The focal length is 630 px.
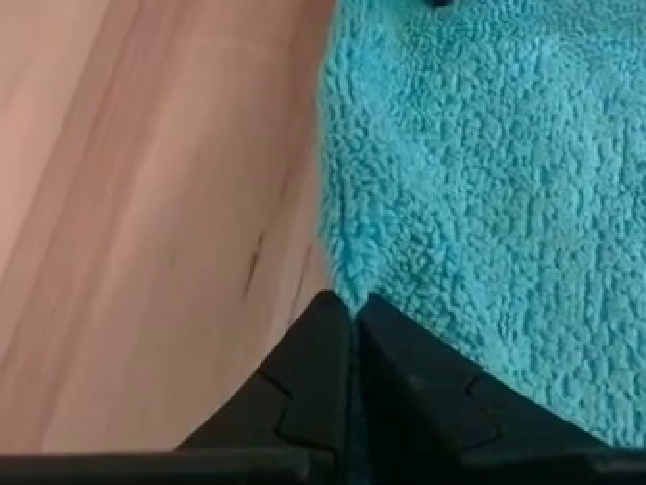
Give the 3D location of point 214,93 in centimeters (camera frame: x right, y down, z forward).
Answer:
(-3.1, -4.2, 17.3)

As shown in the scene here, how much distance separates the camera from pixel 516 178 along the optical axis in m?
0.15

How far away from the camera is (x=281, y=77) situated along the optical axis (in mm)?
174

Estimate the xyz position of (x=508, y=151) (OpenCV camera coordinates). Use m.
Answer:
(0.046, -0.023, 0.157)

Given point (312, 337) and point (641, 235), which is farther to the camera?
point (641, 235)

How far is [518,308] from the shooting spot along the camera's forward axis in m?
0.14

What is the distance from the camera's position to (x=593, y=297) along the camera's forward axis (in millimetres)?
143

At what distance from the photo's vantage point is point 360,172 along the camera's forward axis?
0.14 meters

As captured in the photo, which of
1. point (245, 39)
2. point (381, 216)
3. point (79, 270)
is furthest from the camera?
point (245, 39)

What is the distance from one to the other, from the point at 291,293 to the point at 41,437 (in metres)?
0.06

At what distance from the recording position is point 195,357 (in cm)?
14.4

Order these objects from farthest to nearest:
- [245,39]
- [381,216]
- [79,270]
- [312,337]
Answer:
1. [245,39]
2. [79,270]
3. [381,216]
4. [312,337]

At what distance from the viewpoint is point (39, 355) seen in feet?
0.48

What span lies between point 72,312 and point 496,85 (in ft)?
0.40

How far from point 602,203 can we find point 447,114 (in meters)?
0.04

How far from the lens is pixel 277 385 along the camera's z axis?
72 mm

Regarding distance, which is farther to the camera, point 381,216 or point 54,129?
point 54,129

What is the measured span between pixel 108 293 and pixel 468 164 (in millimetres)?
93

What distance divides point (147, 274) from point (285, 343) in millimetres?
78

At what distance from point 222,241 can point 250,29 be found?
0.07 meters

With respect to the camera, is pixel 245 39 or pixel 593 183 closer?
pixel 593 183

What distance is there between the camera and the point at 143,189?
0.16 m

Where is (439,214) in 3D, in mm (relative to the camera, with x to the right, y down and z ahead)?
(26, -6, 143)
